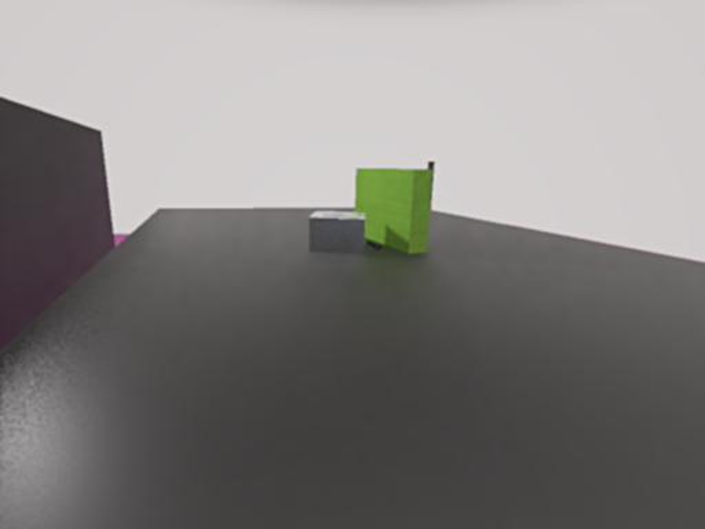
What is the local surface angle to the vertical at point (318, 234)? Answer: 0°.
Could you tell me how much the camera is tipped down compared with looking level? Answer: 14°.
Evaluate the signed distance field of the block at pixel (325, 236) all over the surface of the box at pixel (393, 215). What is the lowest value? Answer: 33 millimeters.
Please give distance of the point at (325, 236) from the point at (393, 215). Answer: 137 millimeters.
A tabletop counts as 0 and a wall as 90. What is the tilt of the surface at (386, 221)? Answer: 90°.
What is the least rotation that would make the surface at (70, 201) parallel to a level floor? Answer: 90°.
